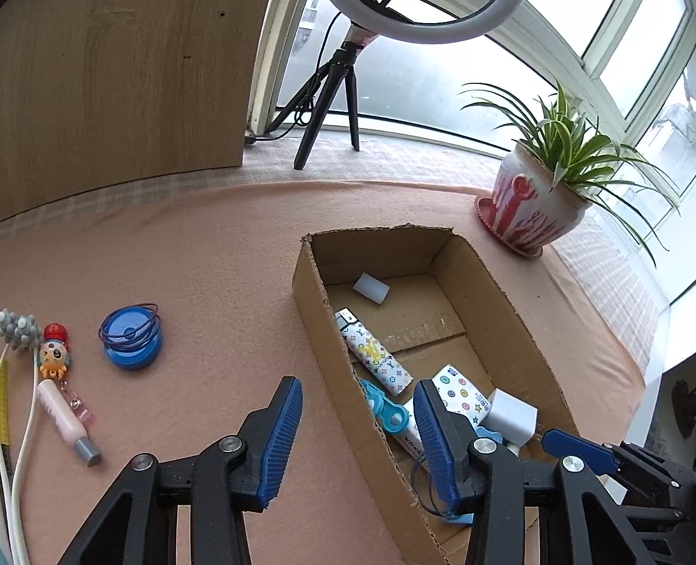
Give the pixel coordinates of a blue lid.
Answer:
(130, 340)

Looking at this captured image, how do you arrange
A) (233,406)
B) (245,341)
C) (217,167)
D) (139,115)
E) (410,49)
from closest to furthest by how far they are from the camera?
(233,406) < (245,341) < (139,115) < (217,167) < (410,49)

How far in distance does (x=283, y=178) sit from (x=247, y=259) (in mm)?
153

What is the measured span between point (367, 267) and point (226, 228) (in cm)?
14.7

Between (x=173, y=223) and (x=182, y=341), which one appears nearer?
(x=182, y=341)

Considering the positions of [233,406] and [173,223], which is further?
[173,223]

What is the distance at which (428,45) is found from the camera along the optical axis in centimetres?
47.3

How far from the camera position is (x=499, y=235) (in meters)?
0.451

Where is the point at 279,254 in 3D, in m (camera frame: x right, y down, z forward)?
(-0.066, -0.027, 0.293)

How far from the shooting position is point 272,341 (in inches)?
9.23

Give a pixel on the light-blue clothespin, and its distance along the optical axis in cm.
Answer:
(384,408), 20.0 cm

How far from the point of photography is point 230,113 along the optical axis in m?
0.318

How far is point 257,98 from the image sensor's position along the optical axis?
40.2 centimetres

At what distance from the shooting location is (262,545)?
0.449 ft

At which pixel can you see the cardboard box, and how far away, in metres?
[314,313], 0.217 metres

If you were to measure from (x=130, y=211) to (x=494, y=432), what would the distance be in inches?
15.98

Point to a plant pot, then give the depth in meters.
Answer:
(532, 212), 0.375 meters

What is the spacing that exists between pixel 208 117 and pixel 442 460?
39.2 cm

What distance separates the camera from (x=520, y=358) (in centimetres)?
24.1

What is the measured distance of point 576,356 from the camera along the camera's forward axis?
339 mm

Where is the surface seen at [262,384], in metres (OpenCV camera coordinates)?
(-0.063, 0.074, 0.210)
